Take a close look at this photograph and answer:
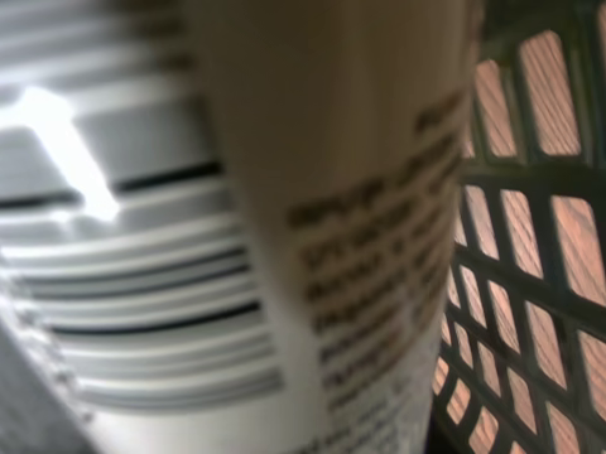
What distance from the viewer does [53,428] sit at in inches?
10.99

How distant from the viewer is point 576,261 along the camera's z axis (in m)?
0.29

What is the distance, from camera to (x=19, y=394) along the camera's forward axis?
0.904 feet

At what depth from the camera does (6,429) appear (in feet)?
0.92
